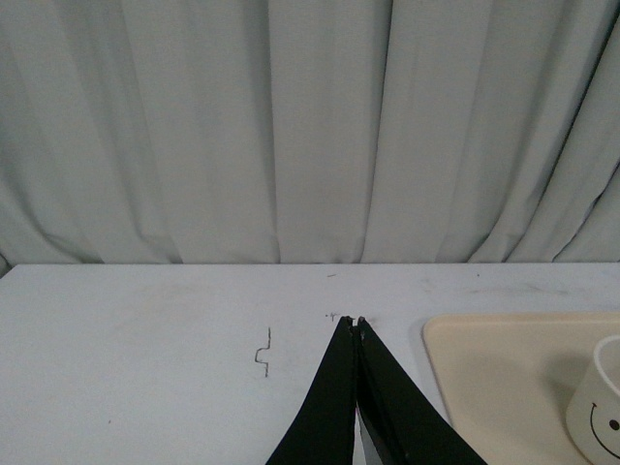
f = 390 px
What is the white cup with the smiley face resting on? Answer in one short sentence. The cup is on a beige tray.
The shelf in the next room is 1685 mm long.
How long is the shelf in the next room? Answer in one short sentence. The shelf is 1685 mm long.
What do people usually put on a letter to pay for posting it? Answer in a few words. A postage stamp
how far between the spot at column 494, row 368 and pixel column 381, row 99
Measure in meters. 0.316 metres
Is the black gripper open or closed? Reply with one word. Closed
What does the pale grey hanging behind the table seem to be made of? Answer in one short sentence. It seems to be made of fabric.
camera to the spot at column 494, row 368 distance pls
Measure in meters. 0.412 metres
